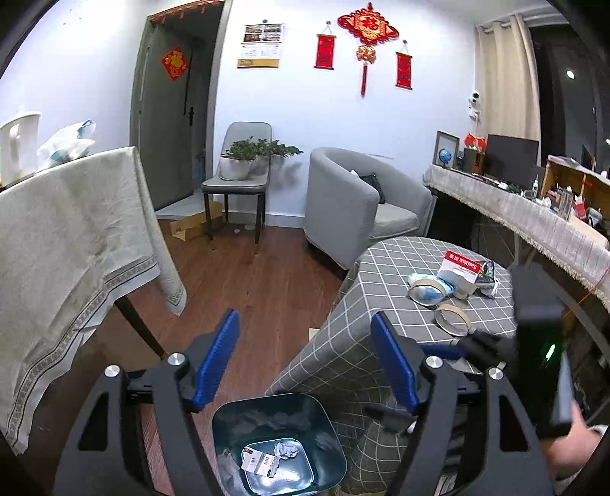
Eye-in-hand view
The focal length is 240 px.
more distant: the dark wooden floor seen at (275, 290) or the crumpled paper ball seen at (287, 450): The dark wooden floor.
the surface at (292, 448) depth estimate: 0.476 m.
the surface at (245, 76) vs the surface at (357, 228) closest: The surface at (357, 228).
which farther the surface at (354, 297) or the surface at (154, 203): The surface at (154, 203).
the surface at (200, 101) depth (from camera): 2.156 m.
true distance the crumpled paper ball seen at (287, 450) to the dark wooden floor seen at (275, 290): 0.787 m.
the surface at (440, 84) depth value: 1.296 m.
